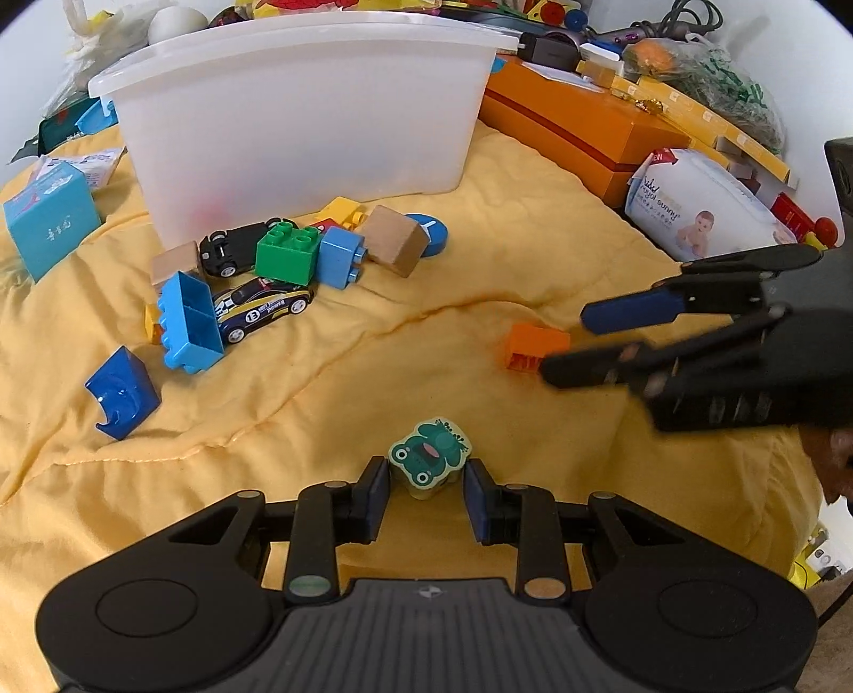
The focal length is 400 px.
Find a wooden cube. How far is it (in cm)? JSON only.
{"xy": [397, 248], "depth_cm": 20.5}
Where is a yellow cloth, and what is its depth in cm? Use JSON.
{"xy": [330, 384], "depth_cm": 17.9}
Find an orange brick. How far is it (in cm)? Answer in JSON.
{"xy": [536, 347], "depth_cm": 18.9}
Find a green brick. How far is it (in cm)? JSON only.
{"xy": [288, 254], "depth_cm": 18.6}
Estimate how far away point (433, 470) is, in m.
0.147
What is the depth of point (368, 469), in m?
0.129
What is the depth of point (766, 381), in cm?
7.9
